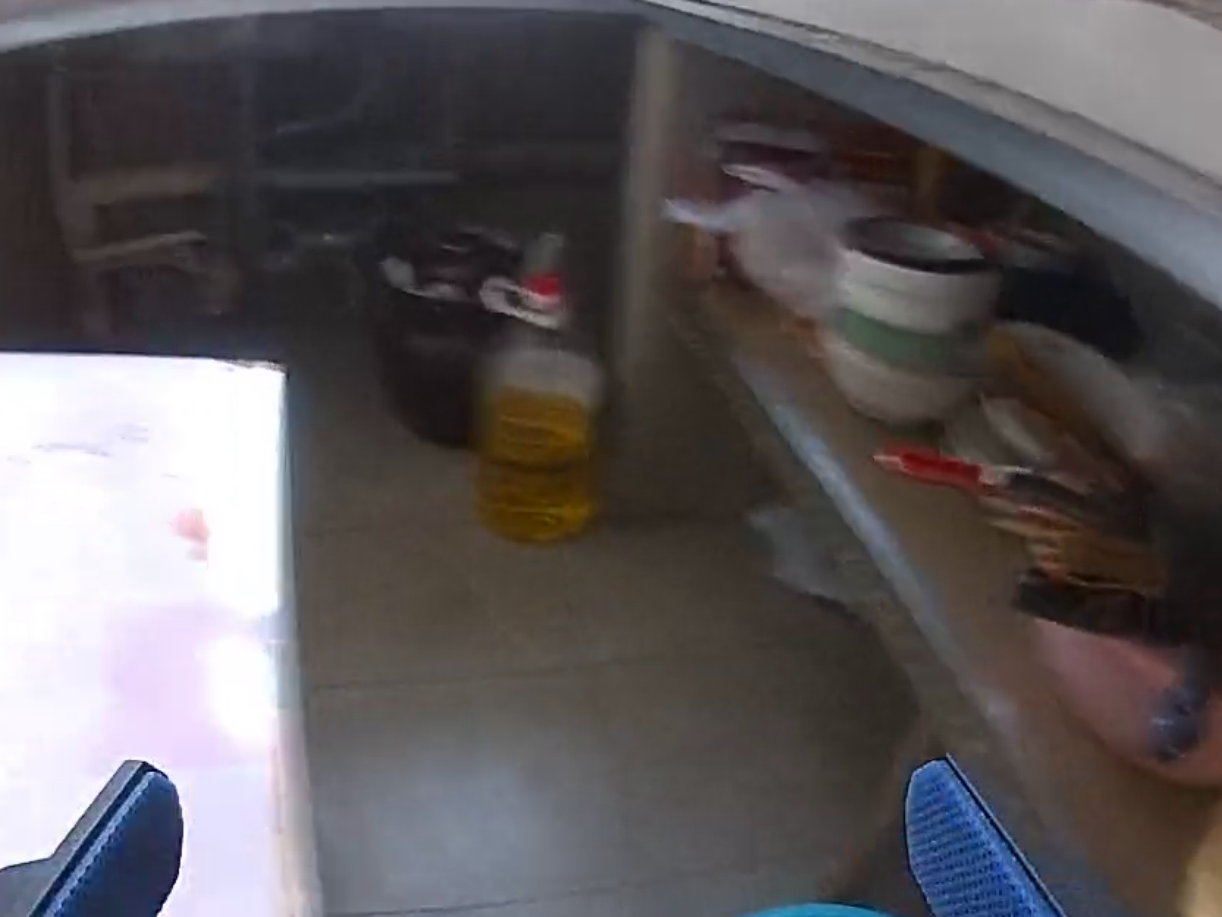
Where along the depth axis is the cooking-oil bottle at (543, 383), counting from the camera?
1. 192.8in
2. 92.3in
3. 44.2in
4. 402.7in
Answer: 3
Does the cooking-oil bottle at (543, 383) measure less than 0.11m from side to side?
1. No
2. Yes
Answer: 1
